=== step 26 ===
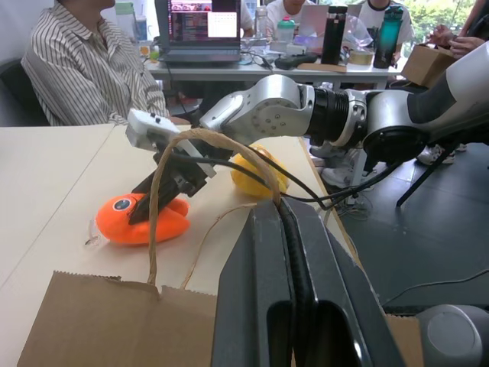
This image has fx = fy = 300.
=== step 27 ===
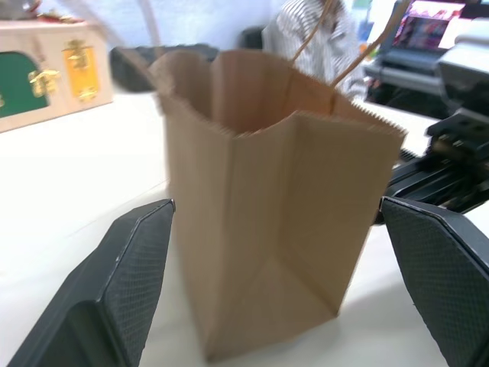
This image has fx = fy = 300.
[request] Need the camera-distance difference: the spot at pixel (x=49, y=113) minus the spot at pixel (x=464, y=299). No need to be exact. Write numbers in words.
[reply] Five hundred twenty millimetres.
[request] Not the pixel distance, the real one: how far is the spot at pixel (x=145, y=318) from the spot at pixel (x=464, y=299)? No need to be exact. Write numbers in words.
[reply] Seventy-three millimetres.
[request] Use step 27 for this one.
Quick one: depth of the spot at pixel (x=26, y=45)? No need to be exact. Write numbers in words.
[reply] Five hundred twenty-three millimetres.
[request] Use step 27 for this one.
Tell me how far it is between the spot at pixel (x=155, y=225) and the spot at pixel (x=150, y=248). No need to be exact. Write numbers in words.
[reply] Seven millimetres.
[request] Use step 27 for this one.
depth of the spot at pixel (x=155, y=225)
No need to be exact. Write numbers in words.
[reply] Eighty-four millimetres.
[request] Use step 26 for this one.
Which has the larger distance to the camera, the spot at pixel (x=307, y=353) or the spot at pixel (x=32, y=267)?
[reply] The spot at pixel (x=32, y=267).
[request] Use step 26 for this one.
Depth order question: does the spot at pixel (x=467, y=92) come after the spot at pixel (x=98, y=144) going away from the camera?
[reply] No.
